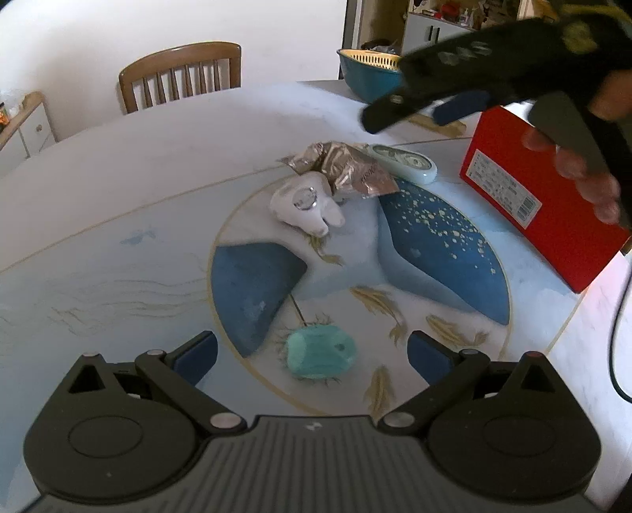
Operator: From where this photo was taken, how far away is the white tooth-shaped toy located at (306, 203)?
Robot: Around 22.5 cm.
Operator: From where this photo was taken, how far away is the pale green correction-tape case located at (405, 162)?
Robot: Around 30.4 cm.
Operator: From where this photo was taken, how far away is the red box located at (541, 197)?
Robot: Around 23.3 cm.
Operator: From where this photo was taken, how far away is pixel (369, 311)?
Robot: Around 19.8 cm.
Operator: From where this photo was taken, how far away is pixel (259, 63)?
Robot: Around 101.9 cm.
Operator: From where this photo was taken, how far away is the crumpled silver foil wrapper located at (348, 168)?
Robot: Around 22.9 cm.
